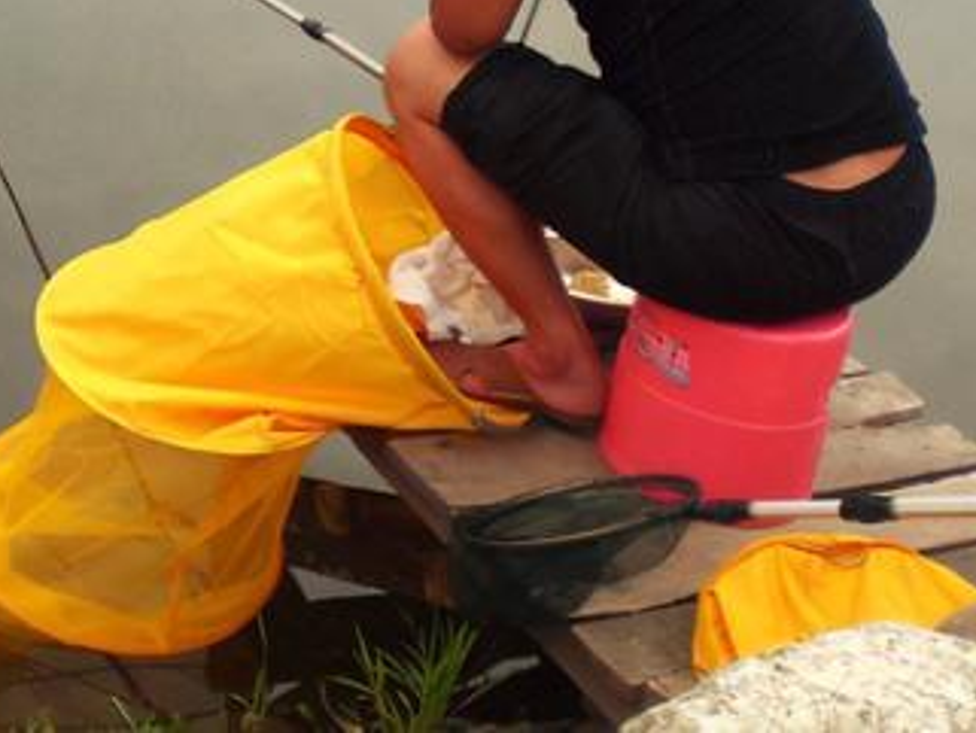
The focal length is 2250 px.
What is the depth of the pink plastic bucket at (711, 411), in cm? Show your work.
Opposite edges: (608, 399), (831, 399)
Real size ≈ 33.0 cm
Apparent size = 831 − 608 = 223 px
Depth = focal length × real size / apparent size = 2250 × 33.0 / 223 = 333.0 cm
